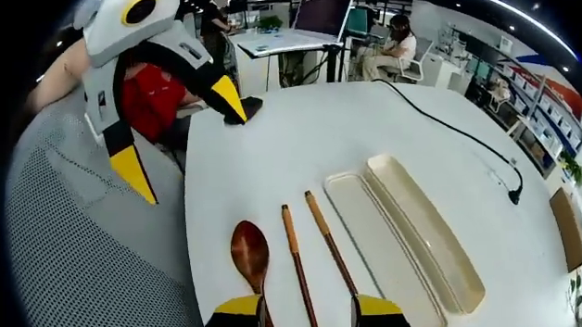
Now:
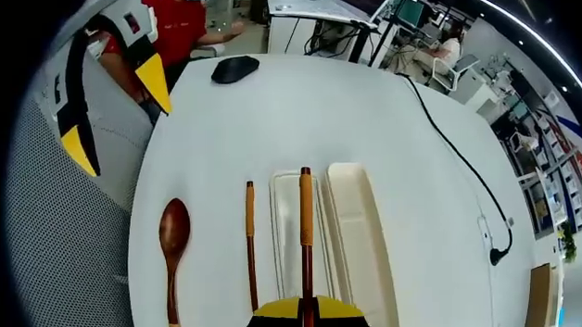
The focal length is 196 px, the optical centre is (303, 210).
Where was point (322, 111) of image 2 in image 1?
[336, 125]
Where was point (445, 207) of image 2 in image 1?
[459, 170]
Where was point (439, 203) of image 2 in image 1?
[453, 168]
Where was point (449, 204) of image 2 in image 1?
[460, 167]
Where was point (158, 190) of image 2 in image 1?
[215, 222]
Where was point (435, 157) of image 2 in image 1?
[434, 135]
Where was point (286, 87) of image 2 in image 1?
[296, 114]
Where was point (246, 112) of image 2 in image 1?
[273, 141]
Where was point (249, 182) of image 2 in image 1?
[307, 192]
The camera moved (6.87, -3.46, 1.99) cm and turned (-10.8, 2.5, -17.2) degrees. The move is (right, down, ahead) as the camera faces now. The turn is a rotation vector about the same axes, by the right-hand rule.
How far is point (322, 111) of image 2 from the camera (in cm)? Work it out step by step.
Same point in image 1: (336, 125)
Lens distortion: too large to triangulate
Depth by eye ≈ 28.8 cm
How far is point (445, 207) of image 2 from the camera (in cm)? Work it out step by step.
Same point in image 1: (459, 170)
Lens distortion: too large to triangulate
Depth by eye ≈ 26.6 cm
